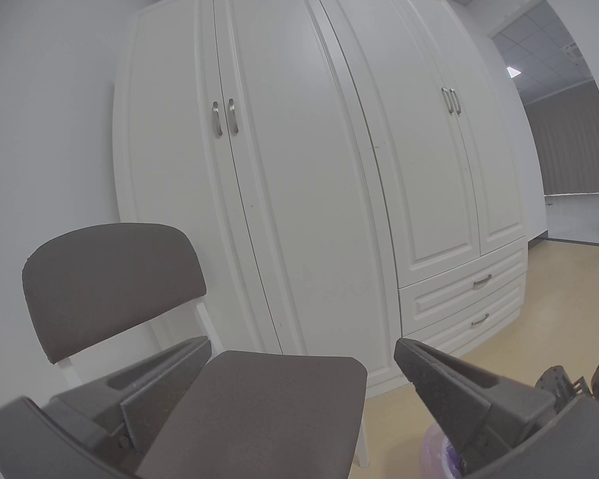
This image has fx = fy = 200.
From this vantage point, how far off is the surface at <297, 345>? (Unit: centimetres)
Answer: 58.1 cm
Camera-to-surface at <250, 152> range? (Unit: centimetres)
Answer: 52.2 cm
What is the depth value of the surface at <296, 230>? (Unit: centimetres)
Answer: 55.1 cm
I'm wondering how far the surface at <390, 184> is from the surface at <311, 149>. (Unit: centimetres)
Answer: 25.7 cm
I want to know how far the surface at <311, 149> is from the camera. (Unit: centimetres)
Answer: 53.5 cm
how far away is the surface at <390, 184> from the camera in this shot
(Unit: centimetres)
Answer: 56.4 cm
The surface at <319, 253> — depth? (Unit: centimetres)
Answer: 56.2 cm
